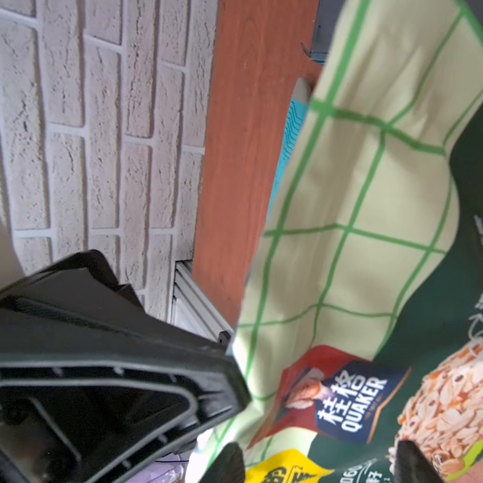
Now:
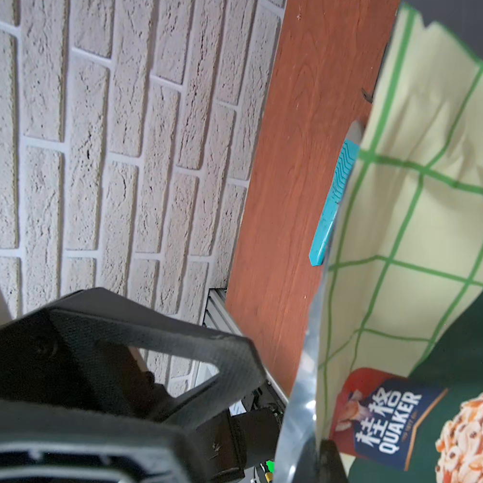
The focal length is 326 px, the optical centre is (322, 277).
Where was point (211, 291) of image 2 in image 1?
[178, 264]
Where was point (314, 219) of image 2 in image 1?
[269, 182]
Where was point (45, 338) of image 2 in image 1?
moved
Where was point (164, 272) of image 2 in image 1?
[125, 247]
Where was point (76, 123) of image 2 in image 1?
[7, 92]
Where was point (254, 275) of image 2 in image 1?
[217, 244]
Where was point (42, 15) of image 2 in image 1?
out of view
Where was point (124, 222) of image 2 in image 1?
[75, 197]
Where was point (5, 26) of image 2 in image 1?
out of view
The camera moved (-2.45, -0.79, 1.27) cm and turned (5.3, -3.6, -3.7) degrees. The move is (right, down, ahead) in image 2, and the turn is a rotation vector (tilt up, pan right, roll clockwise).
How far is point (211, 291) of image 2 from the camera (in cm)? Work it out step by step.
Same point in image 1: (178, 264)
Lens distortion: small
With the camera's turn undone = (178, 264) rotated by (-5.3, 3.6, 3.7) degrees = (202, 286)
Parallax in x = 202 - 211 = -9 px, too small to triangulate
Depth ~ 66.6 cm
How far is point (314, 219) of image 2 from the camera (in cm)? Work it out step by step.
Same point in image 1: (269, 182)
Lens distortion: small, but non-square pixels can throw off triangulation
Depth ~ 41.8 cm
